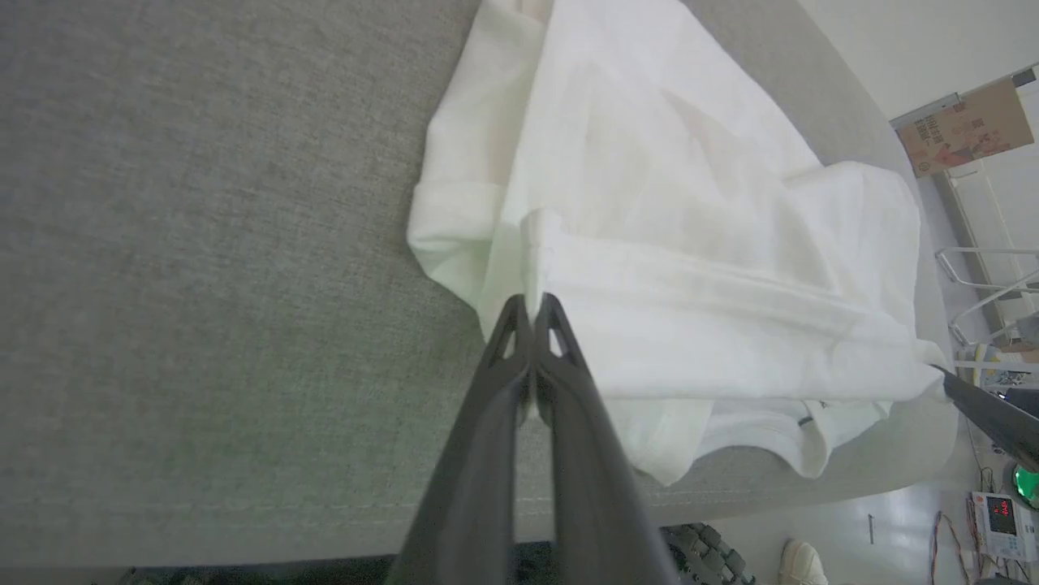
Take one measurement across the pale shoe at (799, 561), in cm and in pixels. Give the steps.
Actual size ≈ 9.8 cm
Endpoints: (780, 561), (821, 561)
Size in the image = 821 - 780 = 41 px
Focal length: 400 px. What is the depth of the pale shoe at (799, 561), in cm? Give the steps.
Distance from the camera = focal length × actual size / size in the image = 400 × 9.8 / 41 = 95.6 cm
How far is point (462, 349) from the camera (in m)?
0.15
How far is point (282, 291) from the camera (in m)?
0.12
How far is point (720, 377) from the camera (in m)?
0.19
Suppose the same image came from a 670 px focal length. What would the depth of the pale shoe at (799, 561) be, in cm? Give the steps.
Distance from the camera = focal length × actual size / size in the image = 670 × 9.8 / 41 = 160.1 cm
